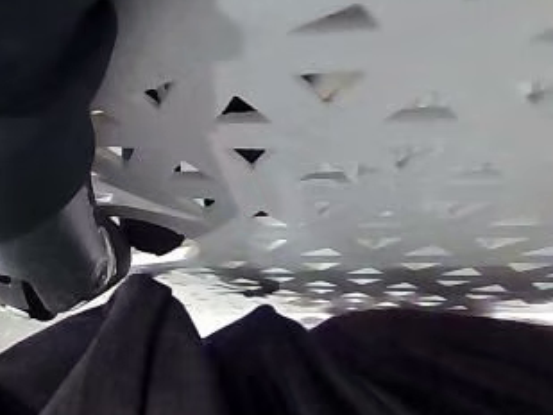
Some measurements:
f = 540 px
Need the camera-distance difference: the point at (274, 265) minus the point at (262, 54). No need to be exact.

Measured from the camera, the point at (274, 265) sits behind the point at (262, 54) by 0.07 meters.

For this image, determine the depth of the point at (548, 195). No need to be exact.

From where the picture was taken, the point at (548, 195) is about 0.10 meters away.

I want the one farther from the camera, the point at (374, 396) or the point at (510, 54).

Comparing the point at (374, 396) with the point at (510, 54), the object at greater depth is the point at (374, 396).

Quick one: depth of the point at (210, 226)? No need to be exact.

The point at (210, 226) sits 0.12 meters from the camera.

Distance of the point at (392, 188) from the lens? No need to be exact.

Seen from the camera, the point at (392, 188) lies at a depth of 0.10 meters.

The point at (274, 265) from the point at (548, 195), distance? No need to be exact.

The point at (274, 265) and the point at (548, 195) sit about 0.06 meters from each other.

